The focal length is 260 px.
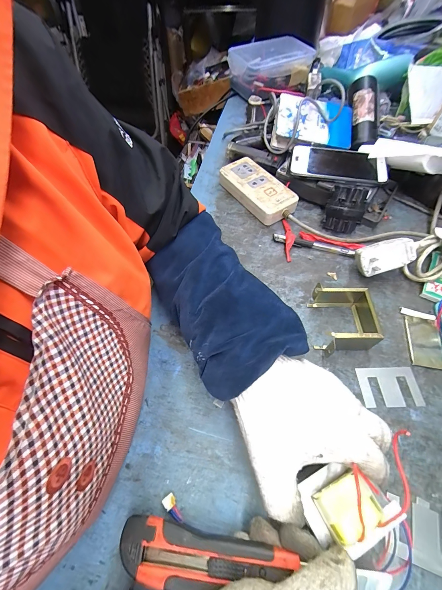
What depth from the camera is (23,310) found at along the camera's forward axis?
0.154 metres

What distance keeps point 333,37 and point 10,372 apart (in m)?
1.051

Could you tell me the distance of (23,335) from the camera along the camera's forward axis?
0.502 feet

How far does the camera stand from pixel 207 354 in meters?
0.239

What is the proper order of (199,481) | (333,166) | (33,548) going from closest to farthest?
(33,548)
(199,481)
(333,166)

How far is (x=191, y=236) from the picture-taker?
307 mm

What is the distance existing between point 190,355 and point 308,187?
339mm

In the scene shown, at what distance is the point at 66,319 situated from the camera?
18.0 centimetres

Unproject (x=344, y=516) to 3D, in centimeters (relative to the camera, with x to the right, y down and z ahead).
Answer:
(9.4, 16.9, 19.5)

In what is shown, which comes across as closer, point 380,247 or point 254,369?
point 254,369

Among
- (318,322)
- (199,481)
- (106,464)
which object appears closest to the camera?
(106,464)

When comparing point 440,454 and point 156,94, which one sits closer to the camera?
point 440,454

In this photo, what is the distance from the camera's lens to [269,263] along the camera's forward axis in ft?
1.304

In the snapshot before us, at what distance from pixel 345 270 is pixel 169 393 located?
0.305 metres

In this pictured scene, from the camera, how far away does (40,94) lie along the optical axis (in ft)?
0.534

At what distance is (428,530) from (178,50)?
211.4cm

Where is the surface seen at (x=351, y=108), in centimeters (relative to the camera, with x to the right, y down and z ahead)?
(24.7, -35.2, 48.6)

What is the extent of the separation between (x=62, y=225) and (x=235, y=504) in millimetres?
285

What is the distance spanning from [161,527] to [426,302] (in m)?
0.406

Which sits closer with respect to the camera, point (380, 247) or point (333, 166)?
point (380, 247)

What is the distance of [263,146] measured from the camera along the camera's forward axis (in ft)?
1.677

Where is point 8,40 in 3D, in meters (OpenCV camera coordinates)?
(-0.099, -0.118, 0.119)

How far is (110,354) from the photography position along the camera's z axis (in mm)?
211
